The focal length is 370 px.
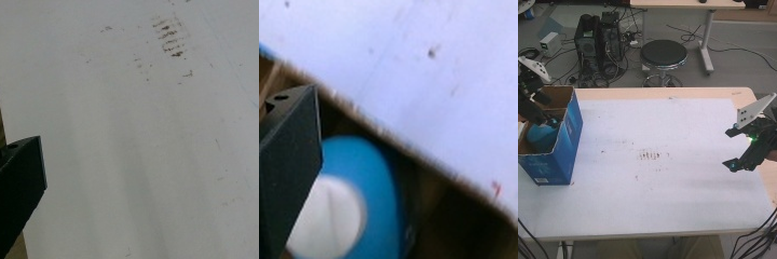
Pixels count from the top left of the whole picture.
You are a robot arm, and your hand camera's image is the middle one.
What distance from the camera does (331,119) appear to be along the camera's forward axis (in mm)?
343

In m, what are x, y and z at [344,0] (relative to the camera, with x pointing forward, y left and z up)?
(0.359, 0.043, 0.126)

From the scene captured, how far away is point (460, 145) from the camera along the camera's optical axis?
329 millimetres

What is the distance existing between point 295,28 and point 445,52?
0.485ft

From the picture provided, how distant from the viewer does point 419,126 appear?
33.6cm

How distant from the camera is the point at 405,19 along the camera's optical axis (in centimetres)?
34.8

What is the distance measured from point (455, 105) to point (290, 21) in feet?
0.594

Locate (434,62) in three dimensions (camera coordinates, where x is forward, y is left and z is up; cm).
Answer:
(34.0, -4.3, 6.2)

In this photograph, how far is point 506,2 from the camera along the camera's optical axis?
1.101ft

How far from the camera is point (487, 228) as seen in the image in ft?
1.022

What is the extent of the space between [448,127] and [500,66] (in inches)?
2.91

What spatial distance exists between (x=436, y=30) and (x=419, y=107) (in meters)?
0.075

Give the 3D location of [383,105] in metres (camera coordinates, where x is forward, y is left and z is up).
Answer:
(0.342, 0.004, 0.023)

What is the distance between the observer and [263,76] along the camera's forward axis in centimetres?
36.4

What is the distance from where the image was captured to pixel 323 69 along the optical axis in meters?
0.355

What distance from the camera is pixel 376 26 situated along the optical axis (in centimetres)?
35.1
